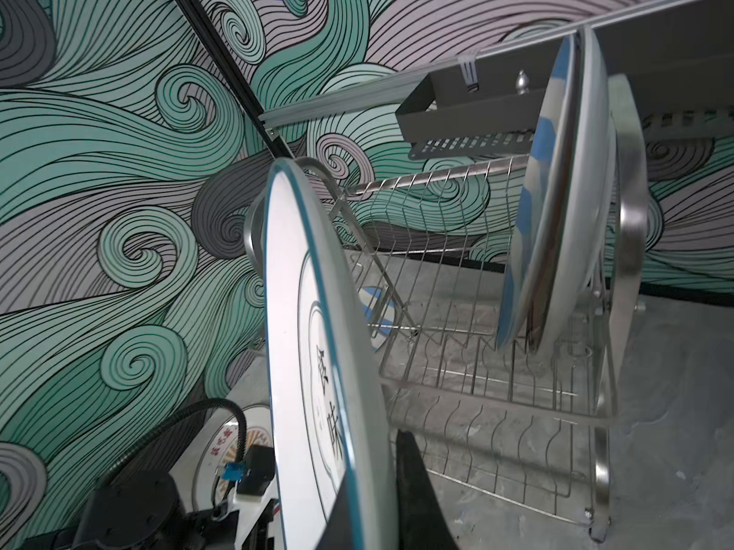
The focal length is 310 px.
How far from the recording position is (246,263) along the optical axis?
823 millimetres

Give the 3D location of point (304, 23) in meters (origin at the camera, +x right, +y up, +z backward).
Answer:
(-0.108, 0.414, -0.544)

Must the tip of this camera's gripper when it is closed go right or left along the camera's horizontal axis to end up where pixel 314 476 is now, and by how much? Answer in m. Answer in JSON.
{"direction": "left", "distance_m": 0.033}

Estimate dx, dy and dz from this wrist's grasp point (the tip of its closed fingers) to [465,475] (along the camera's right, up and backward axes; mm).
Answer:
(140, -226, -354)

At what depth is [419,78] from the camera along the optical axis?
18.30 inches

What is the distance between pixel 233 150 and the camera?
2.485 ft

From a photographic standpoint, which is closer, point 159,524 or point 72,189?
point 159,524

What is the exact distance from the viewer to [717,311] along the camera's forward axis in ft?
1.419

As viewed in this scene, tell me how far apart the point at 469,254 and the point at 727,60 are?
535mm

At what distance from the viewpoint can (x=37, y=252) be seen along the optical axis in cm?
55.2

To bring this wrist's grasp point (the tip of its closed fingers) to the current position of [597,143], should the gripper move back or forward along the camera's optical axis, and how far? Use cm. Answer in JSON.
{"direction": "forward", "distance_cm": 3.5}

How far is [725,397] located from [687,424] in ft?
0.194

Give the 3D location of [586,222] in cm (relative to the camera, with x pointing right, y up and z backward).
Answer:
(10.0, 2.3, -13.5)

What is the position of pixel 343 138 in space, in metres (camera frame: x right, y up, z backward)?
(-0.050, 0.288, -0.697)

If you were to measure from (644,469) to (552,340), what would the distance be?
366mm

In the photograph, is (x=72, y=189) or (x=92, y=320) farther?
(x=92, y=320)

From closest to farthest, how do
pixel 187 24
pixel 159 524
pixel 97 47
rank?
1. pixel 159 524
2. pixel 97 47
3. pixel 187 24

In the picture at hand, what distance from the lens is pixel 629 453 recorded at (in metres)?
0.382

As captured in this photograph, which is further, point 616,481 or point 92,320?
point 92,320

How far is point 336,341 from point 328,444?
0.388 ft

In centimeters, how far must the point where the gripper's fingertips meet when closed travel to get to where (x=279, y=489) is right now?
14.8

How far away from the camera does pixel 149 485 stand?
0.956 feet

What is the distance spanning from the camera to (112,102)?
591 millimetres

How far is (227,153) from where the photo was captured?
75.0cm

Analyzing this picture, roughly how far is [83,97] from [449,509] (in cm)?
86.1

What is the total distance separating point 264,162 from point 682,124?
31.33 inches

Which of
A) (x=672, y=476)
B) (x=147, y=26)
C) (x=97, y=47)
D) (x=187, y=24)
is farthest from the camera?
(x=187, y=24)
